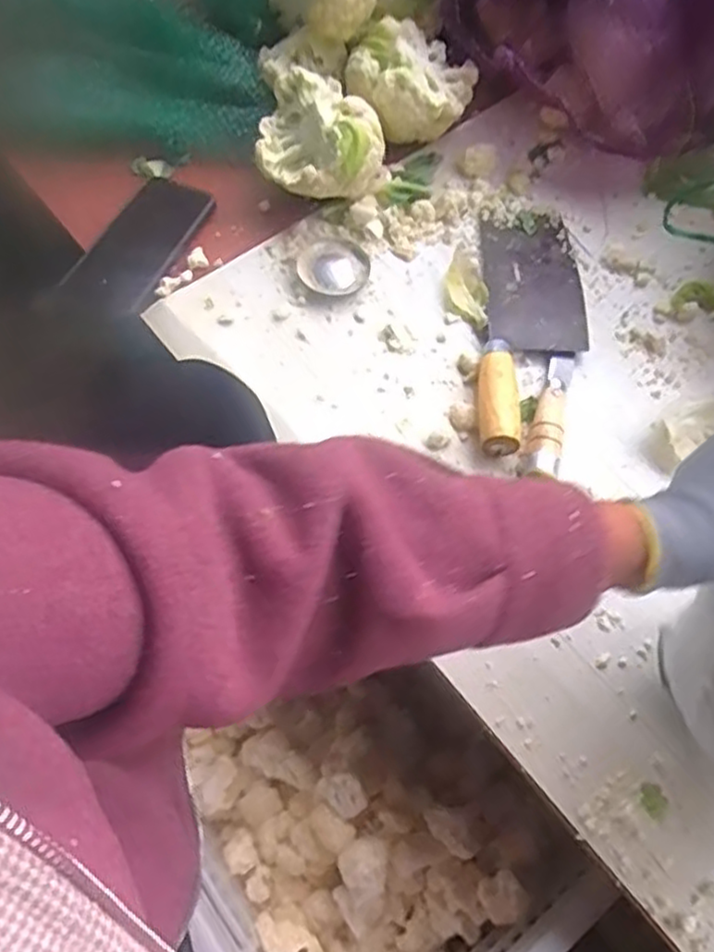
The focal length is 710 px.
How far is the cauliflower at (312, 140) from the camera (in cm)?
63.7
